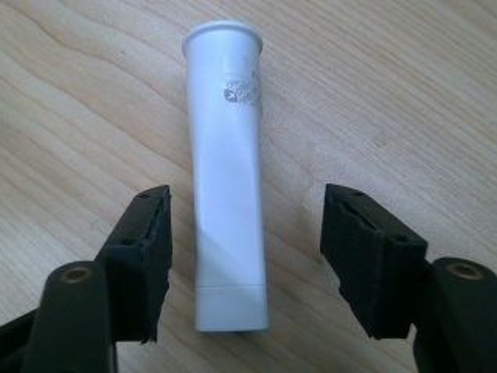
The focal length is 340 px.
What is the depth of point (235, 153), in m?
0.10
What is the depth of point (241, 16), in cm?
13.0
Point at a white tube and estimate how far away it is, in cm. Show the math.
Pixel: (227, 177)
Opposite edges: (221, 20), (228, 330)
Apparent size = √((228 − 221)² + (330 − 20)²) = 310 px
Actual size ≈ 8.7 cm
Depth = focal length × actual size / apparent size = 340 × 8.7 / 310 = 9.5 cm
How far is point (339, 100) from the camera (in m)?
0.12
